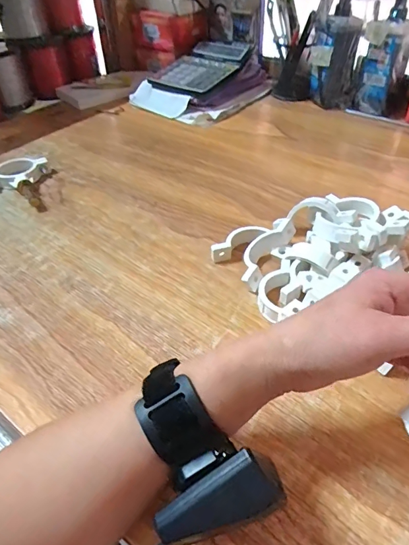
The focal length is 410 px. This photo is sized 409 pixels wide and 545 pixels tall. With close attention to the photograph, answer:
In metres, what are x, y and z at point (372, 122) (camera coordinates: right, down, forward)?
(0.294, -0.262, 0.718)

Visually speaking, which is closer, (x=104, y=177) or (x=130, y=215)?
(x=130, y=215)

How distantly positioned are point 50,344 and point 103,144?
42.4 cm

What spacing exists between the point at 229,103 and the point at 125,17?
328mm

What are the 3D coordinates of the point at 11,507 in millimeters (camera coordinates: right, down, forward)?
(-104, 126, 221)

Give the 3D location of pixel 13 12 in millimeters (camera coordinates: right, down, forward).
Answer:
(-357, -485, 767)

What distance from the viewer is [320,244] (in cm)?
41.4

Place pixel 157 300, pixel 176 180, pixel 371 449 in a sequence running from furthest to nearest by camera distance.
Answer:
pixel 176 180, pixel 157 300, pixel 371 449

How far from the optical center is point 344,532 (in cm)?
25.0

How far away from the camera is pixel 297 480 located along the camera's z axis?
27.5 cm

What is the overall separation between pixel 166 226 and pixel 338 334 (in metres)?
0.319

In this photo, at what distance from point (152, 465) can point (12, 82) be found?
82.3 centimetres

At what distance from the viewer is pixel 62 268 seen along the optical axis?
0.442 metres

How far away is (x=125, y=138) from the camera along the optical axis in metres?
0.705

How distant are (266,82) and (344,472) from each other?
2.501 ft

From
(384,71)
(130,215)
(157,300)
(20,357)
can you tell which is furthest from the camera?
(384,71)

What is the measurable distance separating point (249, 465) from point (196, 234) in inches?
11.76

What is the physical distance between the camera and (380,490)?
0.878 feet

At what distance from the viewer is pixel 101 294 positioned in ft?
1.345

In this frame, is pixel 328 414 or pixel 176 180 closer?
pixel 328 414

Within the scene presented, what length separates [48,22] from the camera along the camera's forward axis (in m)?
0.820

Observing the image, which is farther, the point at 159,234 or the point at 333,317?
the point at 159,234

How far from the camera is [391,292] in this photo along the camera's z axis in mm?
222
